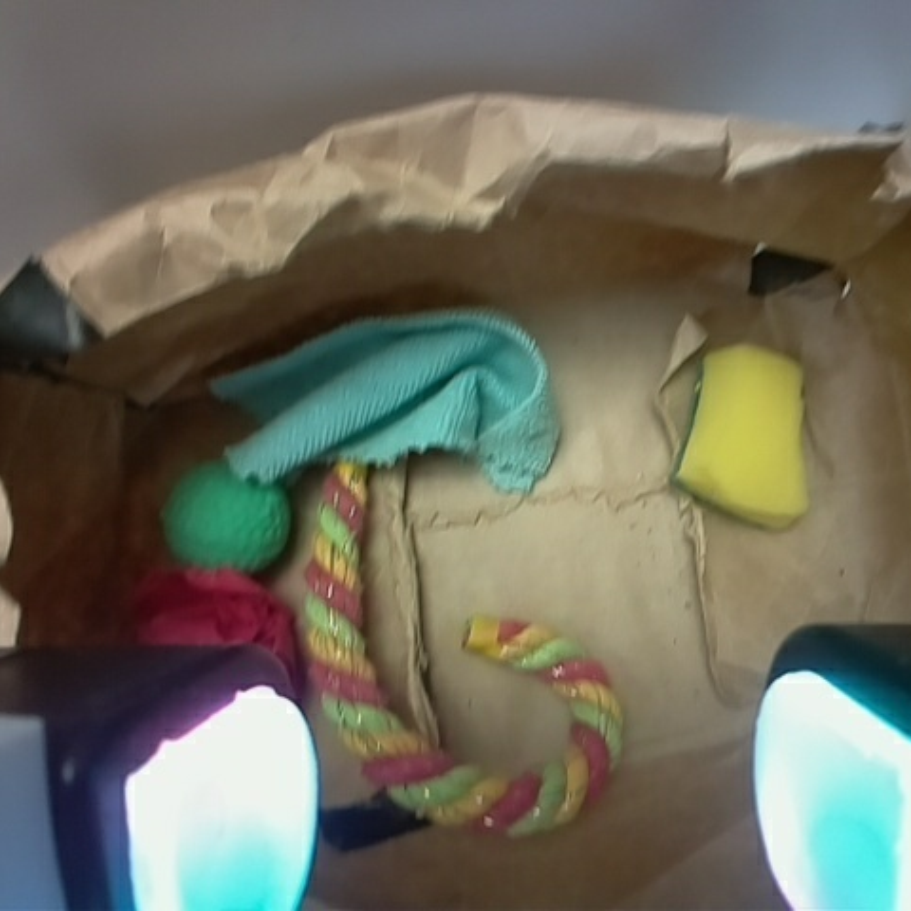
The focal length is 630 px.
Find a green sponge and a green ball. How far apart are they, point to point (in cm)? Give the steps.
Green sponge: at (748, 433), depth: about 21.1 cm
Green ball: at (228, 519), depth: about 20.0 cm
Difference across the image: about 17.4 cm
Depth difference = 21.1 - 20.0 = 1.1 cm
Straight-line distance = sqrt(difference across the image^2 + depth difference^2) = sqrt(17.4^2 + 1.1^2) = 17.4 cm
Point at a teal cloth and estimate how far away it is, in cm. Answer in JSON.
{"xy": [414, 397], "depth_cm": 21.9}
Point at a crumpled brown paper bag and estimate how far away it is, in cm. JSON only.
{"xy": [509, 160], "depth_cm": 14.3}
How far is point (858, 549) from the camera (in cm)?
23.3
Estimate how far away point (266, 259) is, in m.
0.135
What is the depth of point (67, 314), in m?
0.123
